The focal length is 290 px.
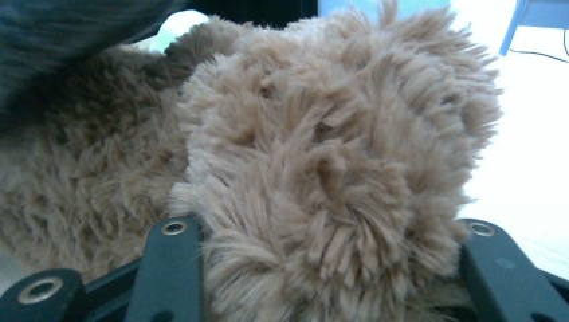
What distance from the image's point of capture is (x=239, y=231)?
7.4cm

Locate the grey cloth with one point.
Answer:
[54,32]

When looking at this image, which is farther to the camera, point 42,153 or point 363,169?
point 42,153

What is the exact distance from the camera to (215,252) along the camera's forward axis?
2.90 inches

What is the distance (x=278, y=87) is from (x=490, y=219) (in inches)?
6.75

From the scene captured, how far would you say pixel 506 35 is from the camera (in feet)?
4.780

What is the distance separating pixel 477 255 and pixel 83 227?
0.466 feet

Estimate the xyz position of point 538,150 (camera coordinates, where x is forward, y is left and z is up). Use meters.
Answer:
(0.218, -0.192, 0.007)

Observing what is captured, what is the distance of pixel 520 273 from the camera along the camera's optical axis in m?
0.063

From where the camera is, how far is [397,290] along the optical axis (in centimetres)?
6.7

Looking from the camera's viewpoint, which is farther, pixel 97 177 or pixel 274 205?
pixel 97 177

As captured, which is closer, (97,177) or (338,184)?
(338,184)

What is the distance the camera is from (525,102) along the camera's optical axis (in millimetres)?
270

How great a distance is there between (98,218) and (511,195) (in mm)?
237

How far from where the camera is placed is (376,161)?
0.234 feet

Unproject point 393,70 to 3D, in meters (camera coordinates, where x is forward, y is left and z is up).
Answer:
(0.077, -0.029, 0.024)

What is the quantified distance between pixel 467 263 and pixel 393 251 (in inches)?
0.72

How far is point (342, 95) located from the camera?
0.075 meters
